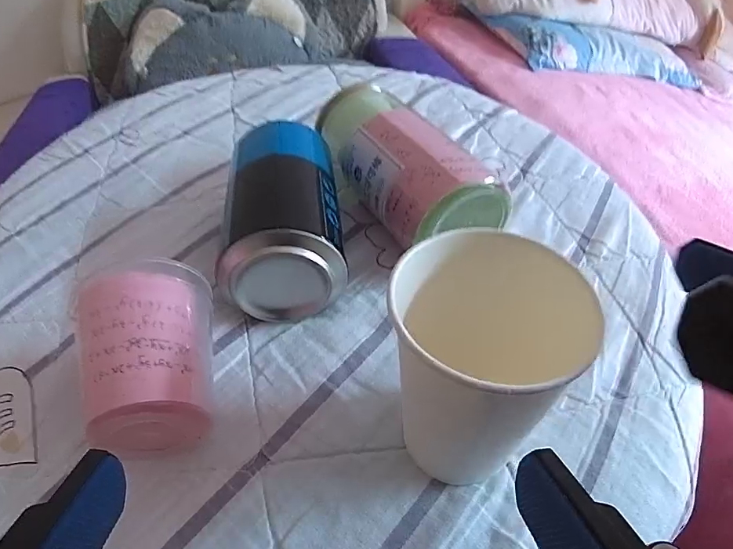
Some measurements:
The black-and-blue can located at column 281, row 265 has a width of 57 mm.
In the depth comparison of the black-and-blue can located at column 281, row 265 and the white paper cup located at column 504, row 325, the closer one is the white paper cup.
